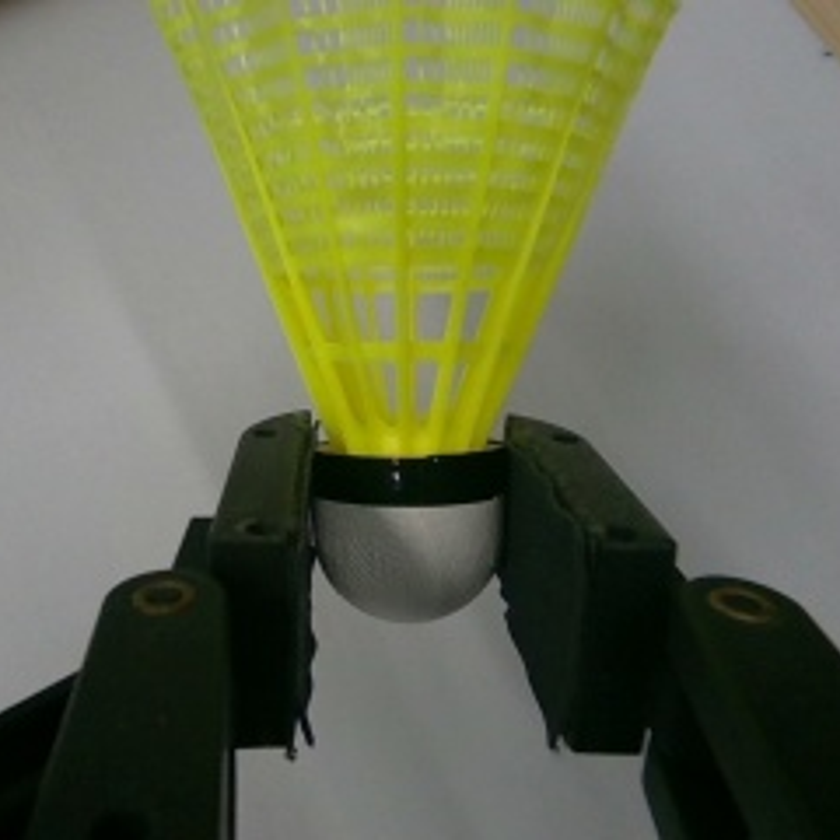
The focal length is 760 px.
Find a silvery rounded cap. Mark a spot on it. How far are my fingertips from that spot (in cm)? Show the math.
Where the fingertips would meet: at (390, 478), depth ≈ 11.2 cm
Silvery rounded cap: at (407, 558), depth ≈ 9.2 cm
Ahead = object depth - fingertip depth = 9.2 - 11.2 = -2.0 cm
Right of the fingertips ≈ 0.0 cm
Down from the fingertips ≈ 0.8 cm
Total distance = √(ahead² + right² + down²) = √((-2.0)² + 0.0² + 0.8²) = 2.2 cm
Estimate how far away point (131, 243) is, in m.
0.184
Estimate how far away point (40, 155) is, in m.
0.190
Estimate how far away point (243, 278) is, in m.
0.180
